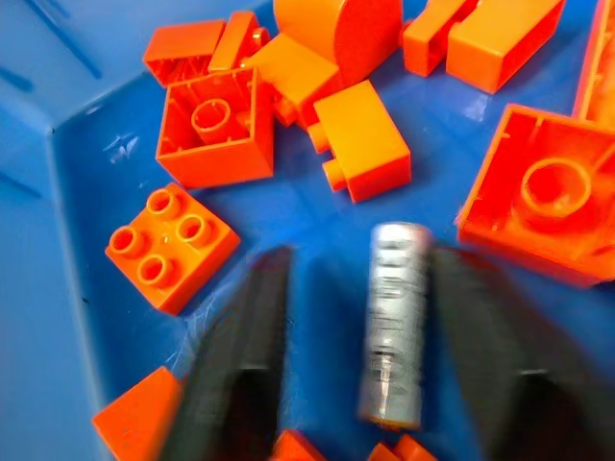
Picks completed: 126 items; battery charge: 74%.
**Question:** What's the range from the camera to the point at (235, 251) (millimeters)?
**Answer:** Approximately 119mm.

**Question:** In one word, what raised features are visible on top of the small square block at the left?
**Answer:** Studs

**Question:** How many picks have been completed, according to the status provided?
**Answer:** A total of 126 items have been picked.

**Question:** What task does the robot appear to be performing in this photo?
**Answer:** Picking items from a bin

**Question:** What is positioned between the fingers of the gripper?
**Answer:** A silver, rod-shaped object

